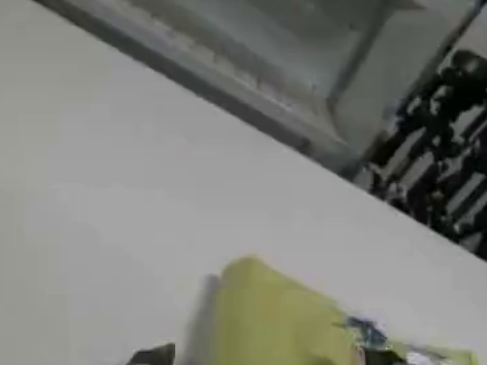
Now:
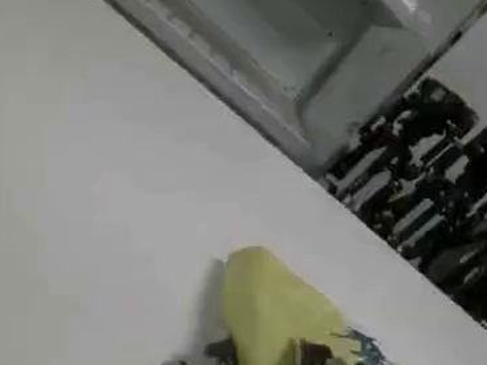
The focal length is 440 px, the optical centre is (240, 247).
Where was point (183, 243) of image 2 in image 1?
[224, 267]
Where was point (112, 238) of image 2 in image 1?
[161, 274]
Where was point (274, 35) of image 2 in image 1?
[294, 38]
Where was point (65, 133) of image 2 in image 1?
[112, 189]
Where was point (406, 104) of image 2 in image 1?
[440, 80]
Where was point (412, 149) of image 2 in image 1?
[452, 125]
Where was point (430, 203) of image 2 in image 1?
[481, 177]
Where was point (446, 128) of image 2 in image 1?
[486, 97]
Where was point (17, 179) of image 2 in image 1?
[80, 239]
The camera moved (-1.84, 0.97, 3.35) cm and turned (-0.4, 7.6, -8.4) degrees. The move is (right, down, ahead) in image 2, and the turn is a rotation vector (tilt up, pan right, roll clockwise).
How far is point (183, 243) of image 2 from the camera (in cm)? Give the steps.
Match in image 1: (224, 267)
Lens distortion: small
Without the rotation = (224, 267) rotated by (0.4, -7.6, 8.4) degrees = (163, 257)
Parallax in x = 163 − 183 = -20 px
Pixels from centre = 163 − 240 = -77 px
Depth = (focal length × move right − pixels from centre × move ahead) / parallax = (440 × (-1.84) − (-77) × 3.35) / (-20) = (-809.6 − (-257.95)) / (-20) = -551.65 / (-20) = 27.6 cm
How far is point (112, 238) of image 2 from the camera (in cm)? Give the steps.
Match in image 1: (161, 274)
Lens distortion: small
Without the rotation = (161, 274) rotated by (0.4, -7.6, 8.4) degrees = (96, 255)
Parallax in y = 255 − 238 = 17 px
Pixels from centre = 255 − 247 = 8 px
Depth = (focal length × move down − pixels from centre × move ahead) / parallax = (440 × 0.97 − 8 × 3.35) / 17 = (426.8 − 26.8) / 17 = 400 / 17 = 23.5 cm
